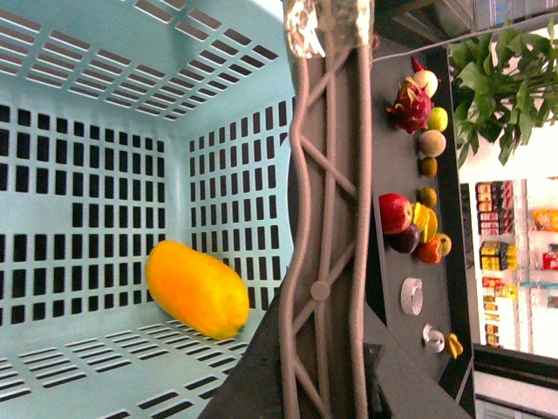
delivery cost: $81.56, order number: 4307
Which is nearest the camera out of pixel (125, 343) and pixel (148, 216)? Pixel (125, 343).
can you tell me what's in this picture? a gripper finger with a criss-cross frame hangs over a pale slotted basket holding a yellow-orange fruit, with more fruit on a dark surface, leafy greens and stocked shelves off to the right.
what depth is pixel (142, 78) at
(Unit: cm) 31.0 centimetres.
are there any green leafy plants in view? yes, at the top right
Of the two, pixel (212, 33) and the mango near (197, 289), which is closest to the camera? Pixel (212, 33).
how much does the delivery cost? $81.56
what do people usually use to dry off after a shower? a towel
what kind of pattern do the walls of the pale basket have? rows of small rectangular slots
